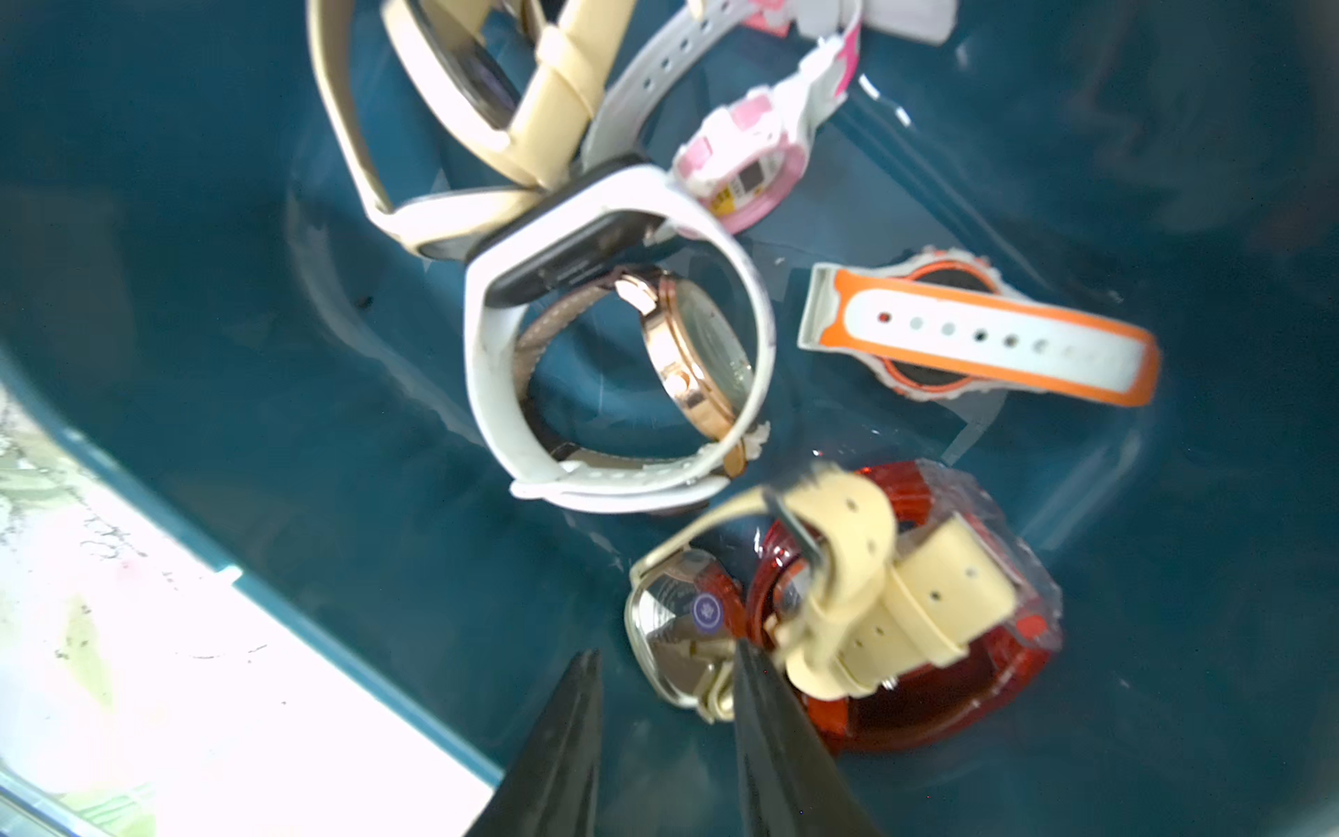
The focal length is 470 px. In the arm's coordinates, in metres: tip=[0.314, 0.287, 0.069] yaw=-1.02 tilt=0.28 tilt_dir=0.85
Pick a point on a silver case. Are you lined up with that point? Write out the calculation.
Silver case: pixel (678, 631)
Spot straight below the gripper: (675, 592)
Offset right in the picture ≈ 0.001 m
Offset up in the picture ≈ -0.009 m
Picture right, in the arm's axes = (cos(yaw), sin(yaw)) = (cos(-1.02), sin(-1.02)) = (0.523, -0.852)
Picture up, in the arm's axes = (-sin(yaw), cos(yaw)) = (0.852, 0.523)
Move = offset right × picture right + offset up × picture up = 0.001 × (0.523, -0.852) + (-0.009) × (0.852, 0.523) = (-0.007, -0.006) m
New position = tip + move = (0.314, 0.287) + (-0.007, -0.006) = (0.307, 0.281) m
Distance to move = √((-0.007)² + (-0.006)²) = 0.009 m
Lined up (within 0.02 m)? 0.009 < 0.02, so yes
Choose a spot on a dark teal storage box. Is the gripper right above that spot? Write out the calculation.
Dark teal storage box: pixel (217, 434)
Spot straight below the gripper: (675, 592)
Offset right in the picture ≈ -0.097 m
Offset up in the picture ≈ 0.043 m
Picture right, in the arm's axes = (cos(yaw), sin(yaw)) = (cos(-1.02), sin(-1.02)) = (0.523, -0.852)
Picture up, in the arm's axes = (-sin(yaw), cos(yaw)) = (0.852, 0.523)
Move = offset right × picture right + offset up × picture up = -0.097 × (0.523, -0.852) + 0.043 × (0.852, 0.523) = (-0.014, 0.105) m
New position = tip + move = (0.314, 0.287) + (-0.014, 0.105) = (0.300, 0.392) m
Distance to move = √((-0.014)² + 0.105²) = 0.106 m
Lined up (within 0.02 m)? 0.106 ≥ 0.02, so no
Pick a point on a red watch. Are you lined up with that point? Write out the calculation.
Red watch: pixel (943, 695)
Spot straight below the gripper: (675, 592)
Offset right in the picture ≈ 0.071 m
Offset up in the picture ≈ -0.024 m
Picture right, in the arm's axes = (cos(yaw), sin(yaw)) = (cos(-1.02), sin(-1.02)) = (0.523, -0.852)
Picture up, in the arm's axes = (-sin(yaw), cos(yaw)) = (0.852, 0.523)
Move = offset right × picture right + offset up × picture up = 0.071 × (0.523, -0.852) + (-0.024) × (0.852, 0.523) = (0.017, -0.073) m
New position = tip + move = (0.314, 0.287) + (0.017, -0.073) = (0.331, 0.214) m
Distance to move = √(0.017² + (-0.073)²) = 0.075 m
Lined up (within 0.02 m)? 0.075 ≥ 0.02, so no
